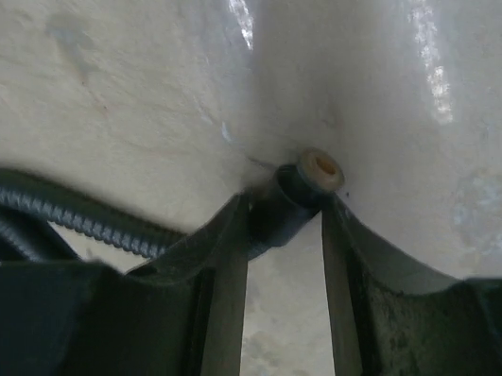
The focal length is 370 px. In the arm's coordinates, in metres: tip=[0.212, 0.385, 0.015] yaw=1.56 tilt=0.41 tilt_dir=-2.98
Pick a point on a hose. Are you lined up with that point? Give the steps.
Hose: pixel (16, 191)
Where the gripper would land: (286, 199)
Error right in the picture ≈ -0.115 m
Error up in the picture ≈ 0.000 m
Picture right, in the arm's axes = (cos(yaw), sin(yaw)) = (cos(1.56), sin(1.56)) = (0.011, 1.000)
Picture up, in the arm's axes = (-sin(yaw), cos(yaw)) = (-1.000, 0.011)
Move = error right * picture right + error up * picture up = -0.115 * (0.011, 1.000) + 0.000 * (-1.000, 0.011) = (-0.001, -0.115) m
Goal = tip + move = (0.212, 0.385) + (-0.001, -0.115) = (0.211, 0.270) m
Length of the move = sqrt((-0.001)^2 + (-0.115)^2) = 0.115 m
Lined up (within 0.02 m)? 0.115 >= 0.02, so no
